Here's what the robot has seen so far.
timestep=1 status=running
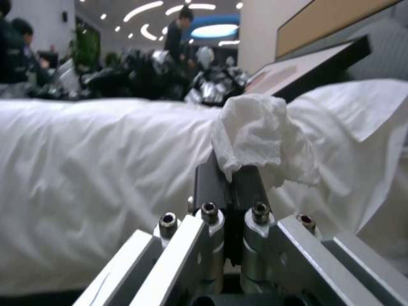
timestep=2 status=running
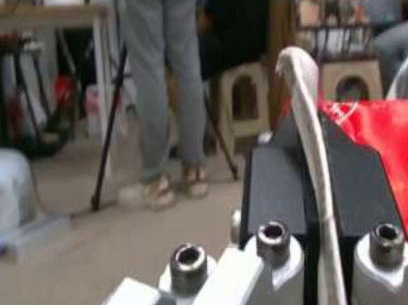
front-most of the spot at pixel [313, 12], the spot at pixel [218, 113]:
The spot at pixel [313, 12]
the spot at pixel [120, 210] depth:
182.5 centimeters
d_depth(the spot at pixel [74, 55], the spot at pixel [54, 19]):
114.7 centimeters
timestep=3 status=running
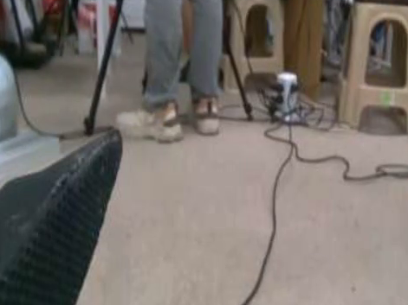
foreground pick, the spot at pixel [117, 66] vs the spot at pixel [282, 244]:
The spot at pixel [282, 244]
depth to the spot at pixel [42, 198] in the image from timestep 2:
205.3 centimeters
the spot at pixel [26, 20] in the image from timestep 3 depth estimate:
229.1 centimeters
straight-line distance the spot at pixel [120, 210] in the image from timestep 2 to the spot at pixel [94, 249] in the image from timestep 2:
28.3 centimeters
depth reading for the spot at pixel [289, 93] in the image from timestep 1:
42.2 centimeters
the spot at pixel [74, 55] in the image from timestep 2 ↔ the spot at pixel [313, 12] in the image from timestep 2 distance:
190.4 centimeters
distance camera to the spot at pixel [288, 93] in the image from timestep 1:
42.2 centimeters
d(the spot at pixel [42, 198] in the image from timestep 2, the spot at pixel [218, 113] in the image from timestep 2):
87.5 centimeters
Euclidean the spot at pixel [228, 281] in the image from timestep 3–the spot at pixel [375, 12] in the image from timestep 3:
108.5 centimeters
